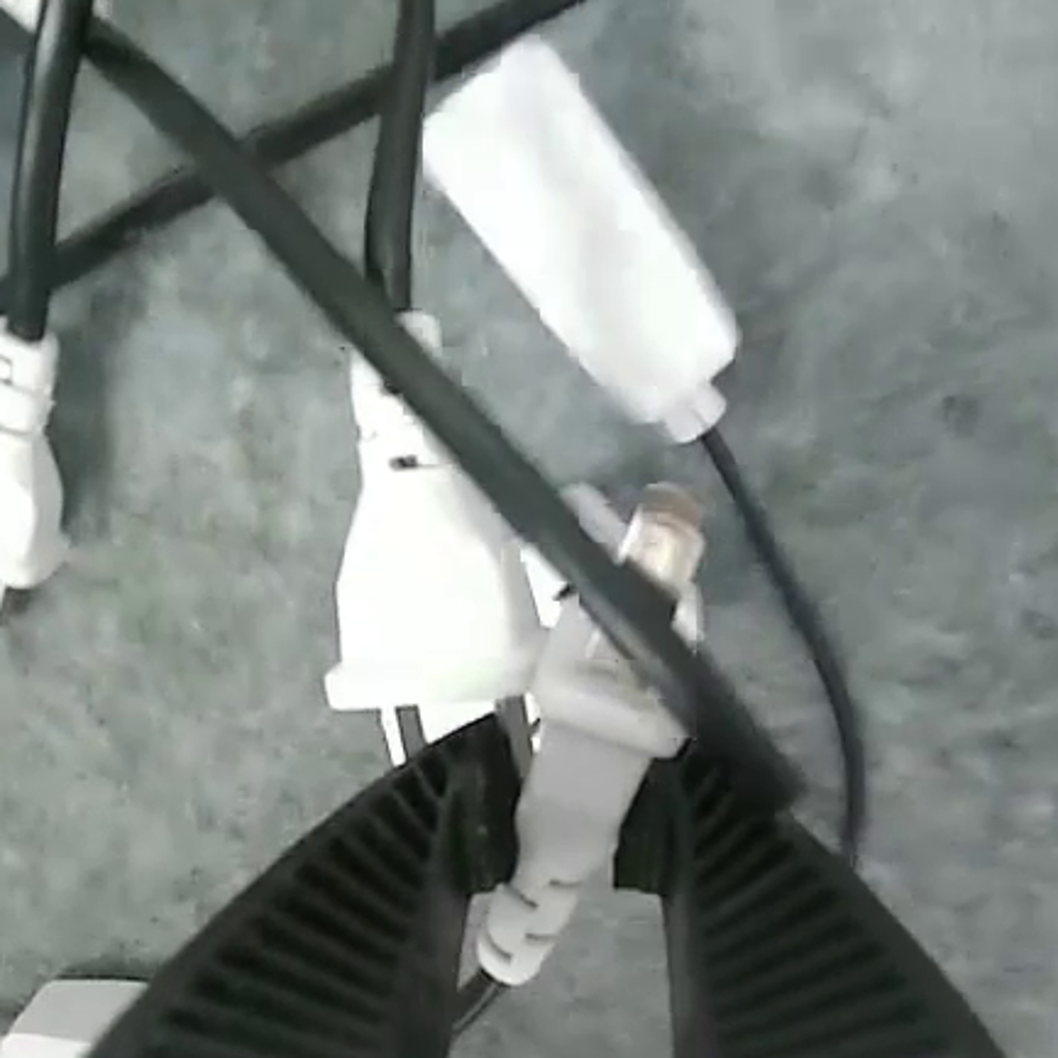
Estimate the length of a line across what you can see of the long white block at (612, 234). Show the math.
Real size ≈ 2.3 cm
Opposite edges: (529, 302), (658, 197)
Size in the image = sqrt((658 - 529)^2 + (302 - 197)^2) = 166 px
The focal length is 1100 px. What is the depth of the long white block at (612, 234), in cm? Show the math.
Depth = focal length * real size / size in the image = 1100 * 2.3 / 166 = 15.2 cm
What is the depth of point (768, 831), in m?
0.11
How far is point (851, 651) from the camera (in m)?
0.20
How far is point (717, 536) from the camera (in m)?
0.19
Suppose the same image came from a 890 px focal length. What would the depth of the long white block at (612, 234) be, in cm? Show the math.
Depth = focal length * real size / size in the image = 890 * 2.3 / 166 = 12.3 cm
